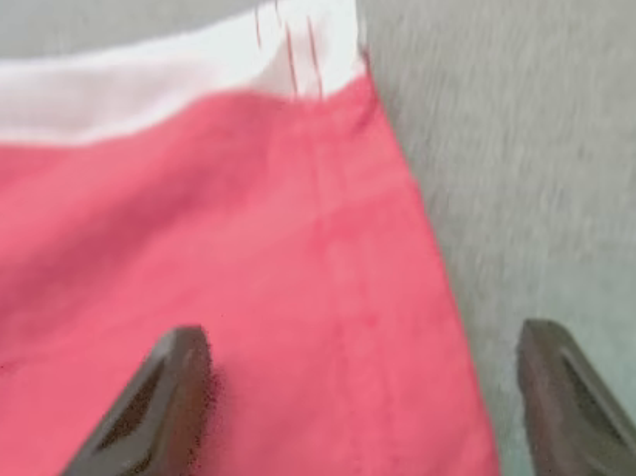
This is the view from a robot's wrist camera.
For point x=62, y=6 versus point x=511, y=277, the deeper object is point x=62, y=6.
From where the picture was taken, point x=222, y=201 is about 5.5 inches away.
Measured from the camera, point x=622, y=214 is 5.5 inches away.
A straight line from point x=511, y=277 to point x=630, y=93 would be 2.4 inches long.
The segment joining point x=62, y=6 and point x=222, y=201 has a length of 5.6 inches.
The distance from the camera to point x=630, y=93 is 6.5 inches.
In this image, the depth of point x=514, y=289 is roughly 5.2 inches.
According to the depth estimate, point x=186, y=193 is 5.6 inches from the camera.
